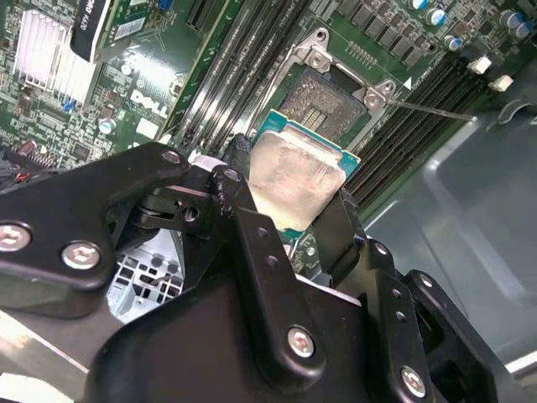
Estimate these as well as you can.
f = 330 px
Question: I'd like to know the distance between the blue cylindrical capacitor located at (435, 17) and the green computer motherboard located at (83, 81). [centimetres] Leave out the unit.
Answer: 21.7

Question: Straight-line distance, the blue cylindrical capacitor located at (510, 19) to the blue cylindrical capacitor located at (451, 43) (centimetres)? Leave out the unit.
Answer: 3.3

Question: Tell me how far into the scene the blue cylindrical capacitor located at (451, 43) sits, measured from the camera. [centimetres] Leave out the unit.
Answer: 19.4

